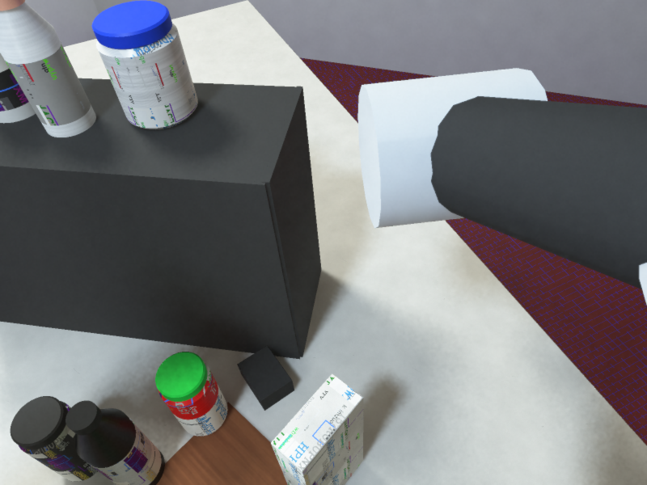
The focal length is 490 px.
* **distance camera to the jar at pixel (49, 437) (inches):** 20.7
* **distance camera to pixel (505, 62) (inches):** 94.9
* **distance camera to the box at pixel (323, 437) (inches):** 17.4
